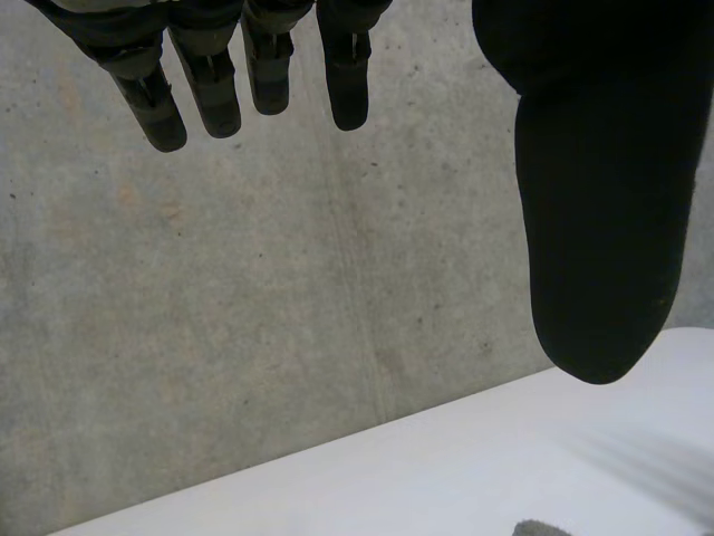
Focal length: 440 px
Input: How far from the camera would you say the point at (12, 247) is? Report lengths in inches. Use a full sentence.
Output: From where the picture was taken, the point at (12, 247) is about 23.4 inches away.
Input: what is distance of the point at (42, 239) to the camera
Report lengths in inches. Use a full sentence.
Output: The picture puts the point at (42, 239) at a depth of 23.7 inches.
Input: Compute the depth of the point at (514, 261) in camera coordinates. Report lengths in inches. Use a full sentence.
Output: The estimated depth of the point at (514, 261) from the camera is 31.2 inches.
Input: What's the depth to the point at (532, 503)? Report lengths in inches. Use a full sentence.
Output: The z-distance from the camera to the point at (532, 503) is 18.4 inches.
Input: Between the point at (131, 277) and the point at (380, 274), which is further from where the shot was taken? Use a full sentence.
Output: Between the point at (380, 274) and the point at (131, 277), the greater distance from the camera belongs to the point at (380, 274).
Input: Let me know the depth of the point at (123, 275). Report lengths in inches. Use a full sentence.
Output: The point at (123, 275) appears at a camera distance of 24.8 inches.
